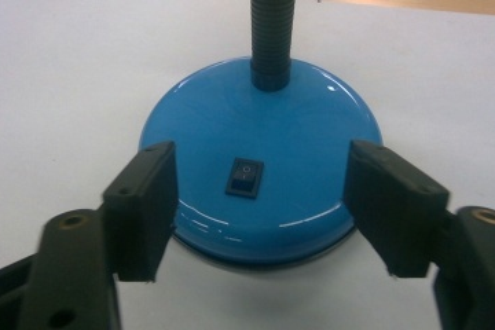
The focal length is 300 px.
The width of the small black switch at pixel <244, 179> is 1.4 cm.
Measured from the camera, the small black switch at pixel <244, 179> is 14.8 cm away.
